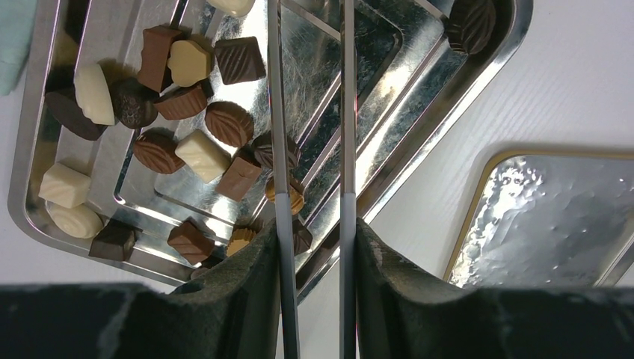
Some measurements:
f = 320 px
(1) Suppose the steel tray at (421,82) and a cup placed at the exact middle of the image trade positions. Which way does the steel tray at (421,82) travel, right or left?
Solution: left
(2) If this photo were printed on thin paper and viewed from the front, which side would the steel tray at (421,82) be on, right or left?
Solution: right
